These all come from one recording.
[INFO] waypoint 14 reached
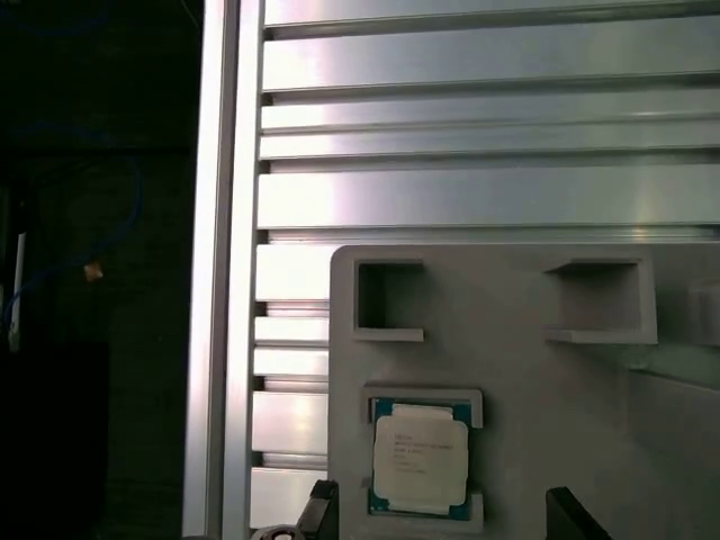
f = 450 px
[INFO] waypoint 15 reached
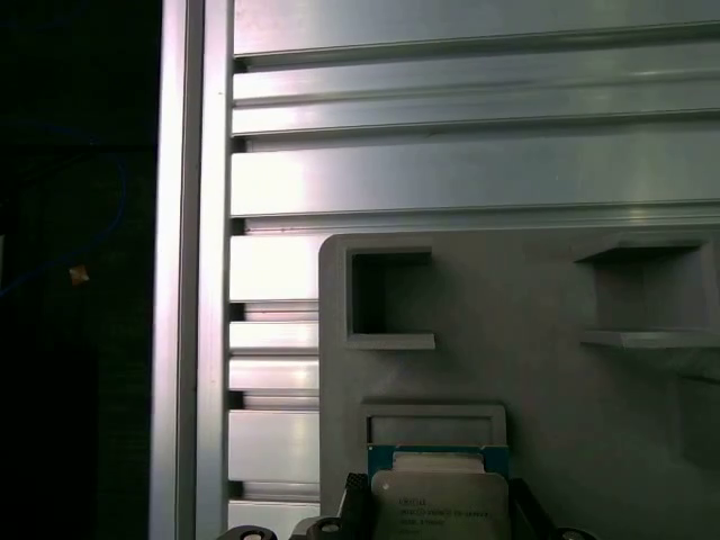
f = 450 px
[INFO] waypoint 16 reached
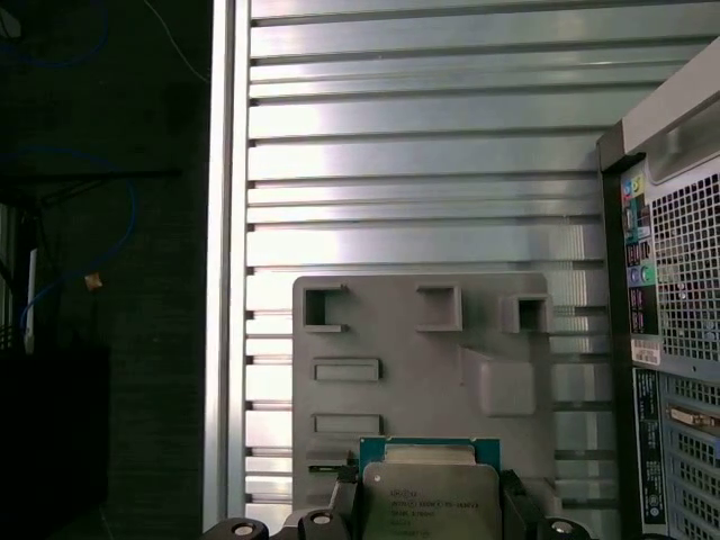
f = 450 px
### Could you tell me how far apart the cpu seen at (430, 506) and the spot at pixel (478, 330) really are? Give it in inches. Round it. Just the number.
10

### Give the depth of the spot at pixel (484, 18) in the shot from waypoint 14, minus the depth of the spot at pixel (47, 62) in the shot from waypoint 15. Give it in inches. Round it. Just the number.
-37

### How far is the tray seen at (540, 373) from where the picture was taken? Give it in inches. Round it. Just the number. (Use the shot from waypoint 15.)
7

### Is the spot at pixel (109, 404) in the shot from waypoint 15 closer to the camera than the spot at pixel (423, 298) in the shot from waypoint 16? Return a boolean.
False

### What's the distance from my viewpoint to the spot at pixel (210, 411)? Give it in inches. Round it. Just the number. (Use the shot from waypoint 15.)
8

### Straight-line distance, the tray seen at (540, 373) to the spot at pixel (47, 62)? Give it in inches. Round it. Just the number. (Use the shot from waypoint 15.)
59

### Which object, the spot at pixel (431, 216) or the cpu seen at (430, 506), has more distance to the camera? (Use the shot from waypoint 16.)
spot at pixel (431, 216)

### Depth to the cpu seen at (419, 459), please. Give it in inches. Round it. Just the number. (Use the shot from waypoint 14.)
9

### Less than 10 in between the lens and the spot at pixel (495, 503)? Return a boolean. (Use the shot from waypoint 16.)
True

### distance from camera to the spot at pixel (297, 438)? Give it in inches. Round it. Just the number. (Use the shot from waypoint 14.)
9

